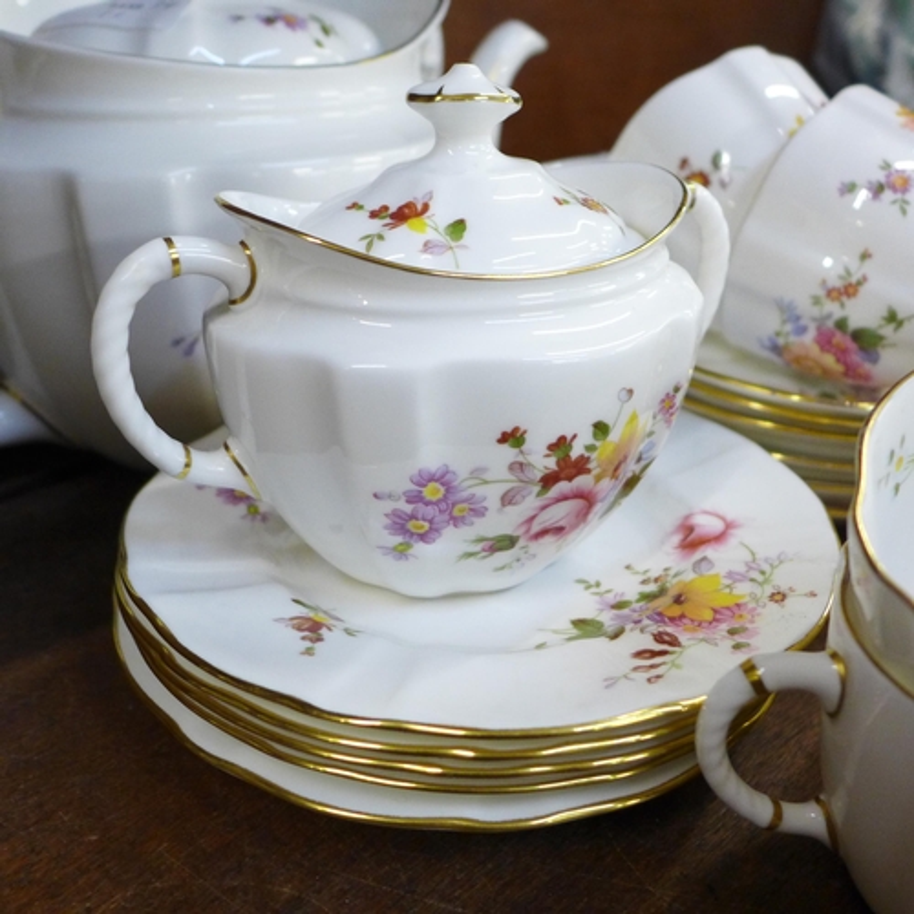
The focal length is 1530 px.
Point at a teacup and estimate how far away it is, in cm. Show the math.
Pixel: (724, 125)
Opposite edges: (616, 159), (814, 83)
Size in pixels = √((814 − 616)² + (159 − 83)²) = 212 px
True size ≈ 5.9 cm
Depth = focal length × true size / size in pixels = 1530 × 5.9 / 212 = 42.6 cm
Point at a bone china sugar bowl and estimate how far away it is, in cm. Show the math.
Pixel: (439, 350)
Opposite edges: (116, 421), (719, 289)
Size in pixels = √((719 − 116)² + (421 − 289)²) = 617 px
True size ≈ 13.2 cm
Depth = focal length × true size / size in pixels = 1530 × 13.2 / 617 = 32.7 cm
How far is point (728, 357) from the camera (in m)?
0.44
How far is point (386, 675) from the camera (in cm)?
31.6
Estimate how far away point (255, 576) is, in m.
0.36
